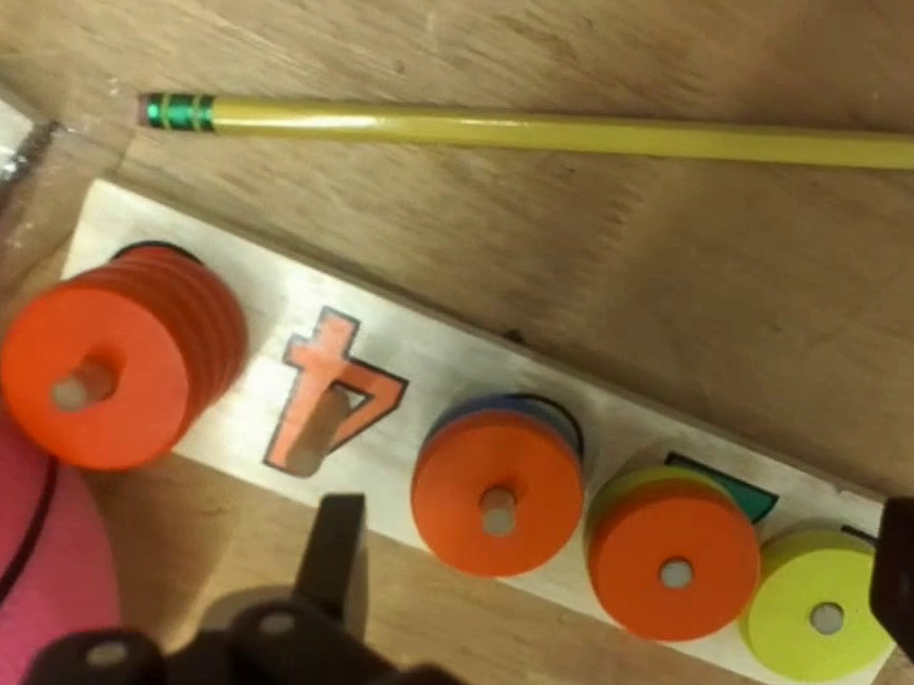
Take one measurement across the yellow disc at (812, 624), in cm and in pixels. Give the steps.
Actual span ≈ 3.8 cm
Edges: (794, 527), (824, 684)
Span in pixels = √((824 - 794)² + (684 - 527)²) = 160 px
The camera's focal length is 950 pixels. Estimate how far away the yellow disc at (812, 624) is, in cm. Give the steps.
Distance = focal length × actual span / span in pixels = 950 × 3.8 / 160 = 22.6 cm
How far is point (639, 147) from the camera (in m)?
0.205
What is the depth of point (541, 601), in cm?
24.5
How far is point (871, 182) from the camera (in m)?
0.210
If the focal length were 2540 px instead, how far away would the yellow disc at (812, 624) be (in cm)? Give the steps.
Distance = focal length × actual span / span in pixels = 2540 × 3.8 / 160 = 60.3 cm
